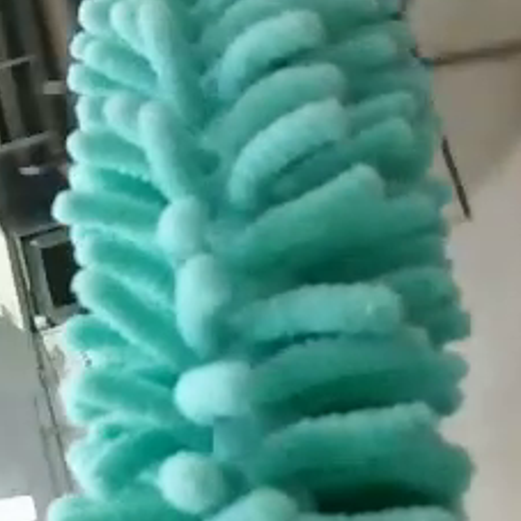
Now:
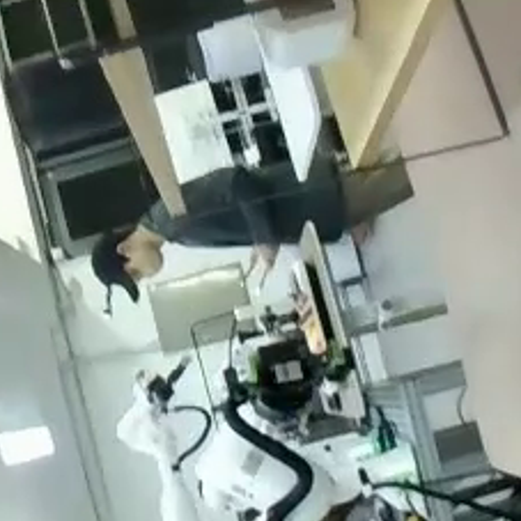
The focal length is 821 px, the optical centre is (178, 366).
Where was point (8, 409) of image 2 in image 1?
out of view
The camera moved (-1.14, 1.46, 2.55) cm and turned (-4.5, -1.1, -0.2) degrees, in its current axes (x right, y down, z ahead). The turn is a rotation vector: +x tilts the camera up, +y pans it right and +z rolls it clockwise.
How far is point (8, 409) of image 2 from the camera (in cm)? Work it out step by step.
Same point in image 1: out of view, so can't triangulate
Depth by eye: about 490.6 cm
